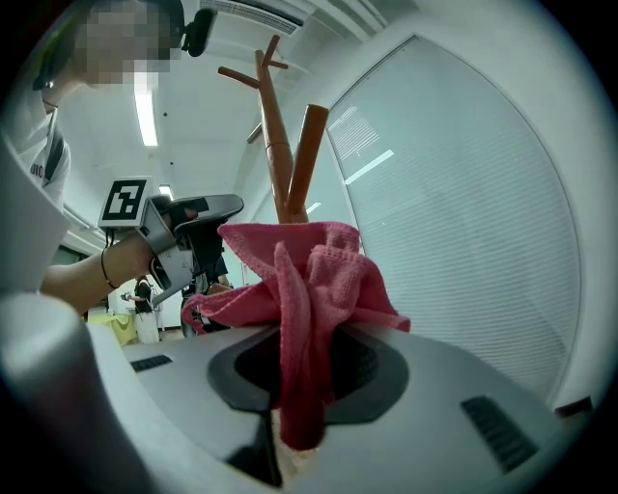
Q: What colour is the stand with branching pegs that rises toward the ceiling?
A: Orange-brown
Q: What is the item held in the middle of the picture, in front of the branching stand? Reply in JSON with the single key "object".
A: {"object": "cloth"}
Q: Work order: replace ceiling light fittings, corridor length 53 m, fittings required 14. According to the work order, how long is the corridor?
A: The corridor is 53 m long.
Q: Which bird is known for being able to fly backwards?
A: The hummingbird is known for being able to fly backwards.
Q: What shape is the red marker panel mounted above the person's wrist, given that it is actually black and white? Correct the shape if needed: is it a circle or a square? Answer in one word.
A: Square
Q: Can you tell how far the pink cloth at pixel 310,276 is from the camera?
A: about 0.10 m
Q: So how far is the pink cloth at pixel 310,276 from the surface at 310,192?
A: about 1.21 m
